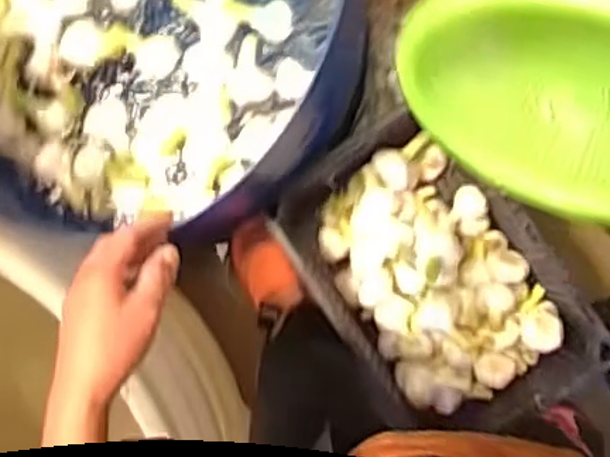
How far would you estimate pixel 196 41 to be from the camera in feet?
3.39

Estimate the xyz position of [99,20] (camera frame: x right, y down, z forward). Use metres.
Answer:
(-0.270, -0.274, 1.047)

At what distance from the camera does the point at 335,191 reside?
118.1 centimetres

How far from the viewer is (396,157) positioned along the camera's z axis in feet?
3.76

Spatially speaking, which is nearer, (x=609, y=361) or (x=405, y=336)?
(x=609, y=361)

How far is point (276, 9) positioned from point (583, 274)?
640 mm

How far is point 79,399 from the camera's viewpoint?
46.1 centimetres

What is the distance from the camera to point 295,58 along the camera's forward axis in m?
1.02

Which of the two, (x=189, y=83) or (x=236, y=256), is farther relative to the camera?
(x=236, y=256)

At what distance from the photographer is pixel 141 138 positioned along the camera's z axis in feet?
3.40

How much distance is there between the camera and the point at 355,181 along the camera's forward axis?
1169 millimetres

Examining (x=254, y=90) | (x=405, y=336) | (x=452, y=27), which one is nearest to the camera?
(x=452, y=27)

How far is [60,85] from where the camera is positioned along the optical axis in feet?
3.46

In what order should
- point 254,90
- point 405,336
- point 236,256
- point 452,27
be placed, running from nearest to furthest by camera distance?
1. point 452,27
2. point 254,90
3. point 405,336
4. point 236,256

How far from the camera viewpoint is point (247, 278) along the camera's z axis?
1283mm

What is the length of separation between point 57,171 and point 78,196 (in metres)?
0.04

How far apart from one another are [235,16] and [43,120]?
0.29 m

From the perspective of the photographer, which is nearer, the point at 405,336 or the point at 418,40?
the point at 418,40

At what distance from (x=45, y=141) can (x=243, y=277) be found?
0.39 m

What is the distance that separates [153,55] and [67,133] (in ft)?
0.51

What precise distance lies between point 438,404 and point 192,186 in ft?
1.51

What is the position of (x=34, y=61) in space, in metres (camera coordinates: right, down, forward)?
(-0.360, -0.223, 1.056)

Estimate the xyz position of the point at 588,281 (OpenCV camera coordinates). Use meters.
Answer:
(0.442, 0.083, 1.265)
